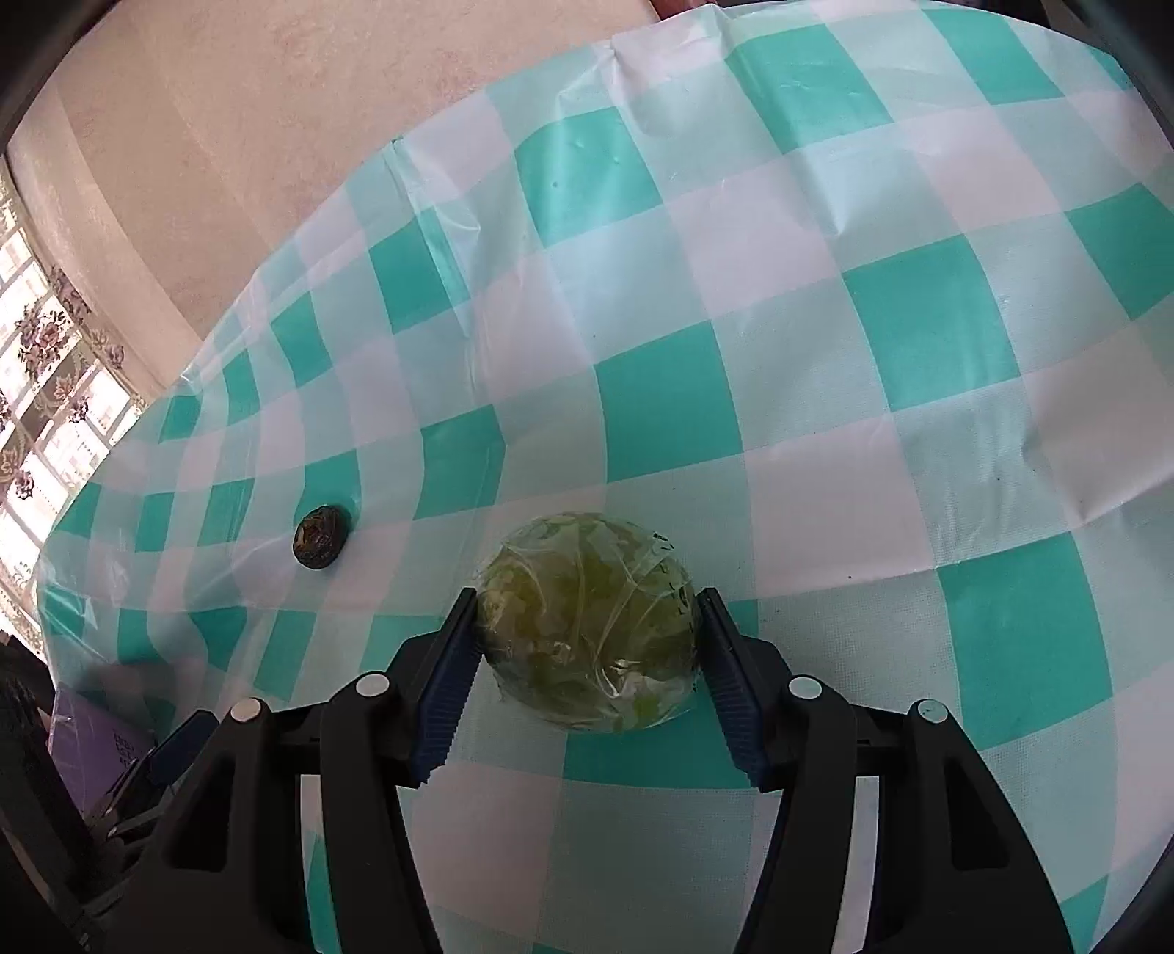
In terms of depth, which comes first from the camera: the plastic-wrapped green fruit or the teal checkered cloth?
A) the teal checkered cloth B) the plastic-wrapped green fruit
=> B)
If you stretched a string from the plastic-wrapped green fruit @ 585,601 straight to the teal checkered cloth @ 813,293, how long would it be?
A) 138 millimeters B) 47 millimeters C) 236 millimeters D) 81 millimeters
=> A)
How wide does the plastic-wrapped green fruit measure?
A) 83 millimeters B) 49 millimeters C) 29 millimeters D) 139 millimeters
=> B)
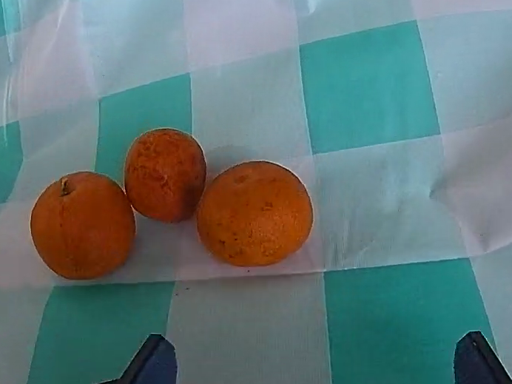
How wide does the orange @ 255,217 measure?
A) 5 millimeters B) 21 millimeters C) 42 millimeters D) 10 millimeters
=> C)
